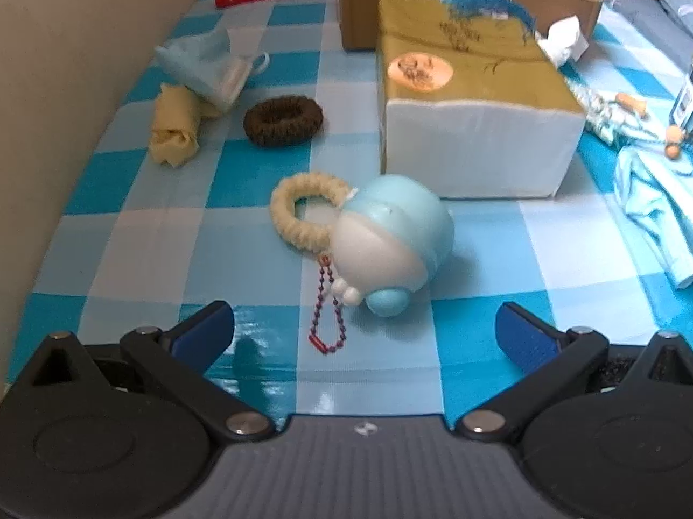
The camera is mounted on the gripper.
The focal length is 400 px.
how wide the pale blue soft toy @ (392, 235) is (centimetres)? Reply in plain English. I'd estimate 4.2 cm.
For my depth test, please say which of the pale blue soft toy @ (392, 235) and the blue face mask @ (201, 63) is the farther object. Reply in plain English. Looks like the blue face mask.
